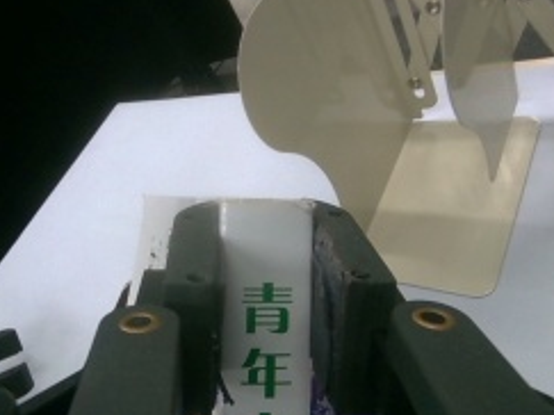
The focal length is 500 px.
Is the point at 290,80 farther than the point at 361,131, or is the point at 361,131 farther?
the point at 361,131

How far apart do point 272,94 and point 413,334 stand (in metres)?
0.20

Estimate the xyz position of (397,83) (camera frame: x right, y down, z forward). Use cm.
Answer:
(8.5, -8.9, 36.9)

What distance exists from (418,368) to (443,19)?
202 millimetres

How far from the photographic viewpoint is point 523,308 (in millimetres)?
276

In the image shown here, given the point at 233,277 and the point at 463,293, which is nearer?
the point at 233,277

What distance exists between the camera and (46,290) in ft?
1.55

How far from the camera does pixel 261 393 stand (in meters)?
0.09

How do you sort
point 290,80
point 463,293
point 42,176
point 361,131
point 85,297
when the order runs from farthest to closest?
point 42,176
point 85,297
point 361,131
point 463,293
point 290,80

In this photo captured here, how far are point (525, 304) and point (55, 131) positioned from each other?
1.42 m

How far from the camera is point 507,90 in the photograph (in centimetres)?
31.5

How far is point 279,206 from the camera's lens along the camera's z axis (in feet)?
0.30

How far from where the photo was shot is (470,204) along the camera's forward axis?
32.8 centimetres

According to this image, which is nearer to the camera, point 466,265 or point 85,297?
point 466,265

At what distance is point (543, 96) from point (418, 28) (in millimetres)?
101

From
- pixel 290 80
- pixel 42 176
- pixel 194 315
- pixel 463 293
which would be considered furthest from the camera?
pixel 42 176

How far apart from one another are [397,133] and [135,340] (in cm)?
33.6

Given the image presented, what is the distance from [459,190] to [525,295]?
0.08 m

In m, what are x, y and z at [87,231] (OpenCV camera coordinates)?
(-0.200, 0.025, 0.504)

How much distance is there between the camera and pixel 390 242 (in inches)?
13.19

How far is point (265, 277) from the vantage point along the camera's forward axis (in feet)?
0.29

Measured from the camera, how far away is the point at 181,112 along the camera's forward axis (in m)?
0.57

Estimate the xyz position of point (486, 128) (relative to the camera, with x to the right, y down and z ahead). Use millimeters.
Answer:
(112, -43, 285)
